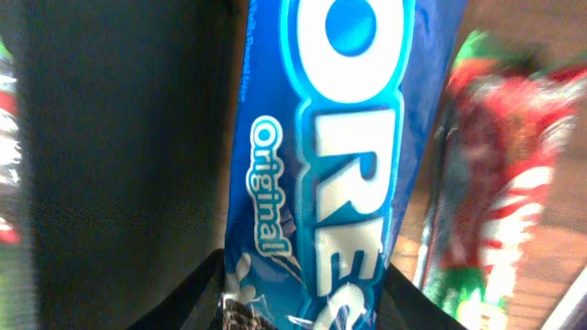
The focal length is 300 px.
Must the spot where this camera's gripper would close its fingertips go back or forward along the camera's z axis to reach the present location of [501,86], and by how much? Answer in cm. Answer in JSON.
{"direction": "back", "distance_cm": 1.7}

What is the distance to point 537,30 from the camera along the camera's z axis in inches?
3.81

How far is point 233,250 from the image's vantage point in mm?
78

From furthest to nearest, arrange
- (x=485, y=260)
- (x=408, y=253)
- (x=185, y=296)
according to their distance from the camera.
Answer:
(x=408, y=253), (x=485, y=260), (x=185, y=296)

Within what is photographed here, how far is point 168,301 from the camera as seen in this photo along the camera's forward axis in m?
0.062

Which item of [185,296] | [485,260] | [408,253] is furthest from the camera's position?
[408,253]

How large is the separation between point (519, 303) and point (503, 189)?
72 millimetres

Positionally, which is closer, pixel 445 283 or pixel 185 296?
pixel 185 296

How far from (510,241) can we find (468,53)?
0.053 metres

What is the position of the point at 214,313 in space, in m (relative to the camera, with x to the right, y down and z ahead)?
(-0.020, 0.039, 0.077)

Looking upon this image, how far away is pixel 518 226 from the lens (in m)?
0.081

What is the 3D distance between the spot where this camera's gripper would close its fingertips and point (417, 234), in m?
0.056

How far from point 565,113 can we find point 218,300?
0.339 ft

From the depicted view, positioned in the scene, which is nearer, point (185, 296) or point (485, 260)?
point (185, 296)

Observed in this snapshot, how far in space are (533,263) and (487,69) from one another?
8.4cm

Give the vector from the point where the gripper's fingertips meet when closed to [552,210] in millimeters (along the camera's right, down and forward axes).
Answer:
(97, -18, 14)

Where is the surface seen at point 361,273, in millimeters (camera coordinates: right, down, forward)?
(17, 27, 72)

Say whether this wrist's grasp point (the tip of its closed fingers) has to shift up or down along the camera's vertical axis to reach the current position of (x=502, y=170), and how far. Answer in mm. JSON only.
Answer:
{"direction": "up", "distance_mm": 33}

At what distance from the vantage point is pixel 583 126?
4.00 inches

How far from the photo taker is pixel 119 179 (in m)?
0.118

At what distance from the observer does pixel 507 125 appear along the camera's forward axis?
77 mm

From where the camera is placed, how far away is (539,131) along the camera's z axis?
76mm

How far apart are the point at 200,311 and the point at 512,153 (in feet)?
0.282

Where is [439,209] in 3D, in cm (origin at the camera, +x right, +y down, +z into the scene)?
(5.4, 1.7, 10.7)

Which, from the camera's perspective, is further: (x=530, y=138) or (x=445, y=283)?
(x=445, y=283)

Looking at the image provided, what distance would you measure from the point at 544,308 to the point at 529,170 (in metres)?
0.080

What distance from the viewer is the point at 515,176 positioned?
0.077 meters
